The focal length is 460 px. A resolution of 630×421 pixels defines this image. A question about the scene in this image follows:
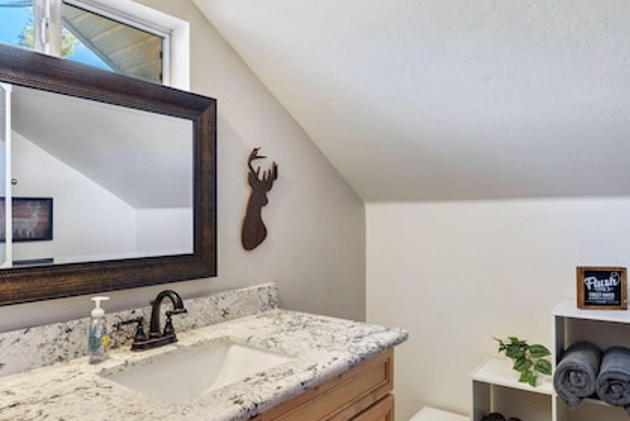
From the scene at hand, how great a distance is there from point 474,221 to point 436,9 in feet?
3.82

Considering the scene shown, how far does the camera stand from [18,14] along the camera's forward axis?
1.24 metres

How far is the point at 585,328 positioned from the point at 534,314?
8.0 inches

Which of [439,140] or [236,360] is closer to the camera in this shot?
[236,360]

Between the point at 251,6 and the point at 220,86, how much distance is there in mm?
302

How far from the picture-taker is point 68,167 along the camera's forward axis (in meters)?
1.24

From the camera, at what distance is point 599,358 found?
1872 mm

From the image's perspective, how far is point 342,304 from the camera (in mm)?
2393

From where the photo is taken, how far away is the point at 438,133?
1.94 meters

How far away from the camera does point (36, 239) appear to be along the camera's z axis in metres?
1.16

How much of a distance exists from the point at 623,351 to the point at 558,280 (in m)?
0.36

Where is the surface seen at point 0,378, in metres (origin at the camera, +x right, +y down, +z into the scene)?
(-0.75, 0.40, 1.04)

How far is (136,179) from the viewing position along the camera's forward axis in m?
1.41

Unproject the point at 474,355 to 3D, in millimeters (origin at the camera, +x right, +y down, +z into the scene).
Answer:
(788, 724, 2309)

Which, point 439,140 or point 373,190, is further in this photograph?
point 373,190

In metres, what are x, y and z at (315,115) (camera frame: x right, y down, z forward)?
(0.00, -0.42, 2.02)

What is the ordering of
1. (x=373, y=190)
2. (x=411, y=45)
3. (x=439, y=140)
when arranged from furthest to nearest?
(x=373, y=190) → (x=439, y=140) → (x=411, y=45)

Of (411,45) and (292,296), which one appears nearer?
(411,45)

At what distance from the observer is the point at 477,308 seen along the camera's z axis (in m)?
2.30

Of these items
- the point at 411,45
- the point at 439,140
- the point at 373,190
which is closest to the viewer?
the point at 411,45

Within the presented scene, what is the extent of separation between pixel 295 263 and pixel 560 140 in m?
1.17

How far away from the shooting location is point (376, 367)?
4.60 feet

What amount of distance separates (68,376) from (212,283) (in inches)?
25.6
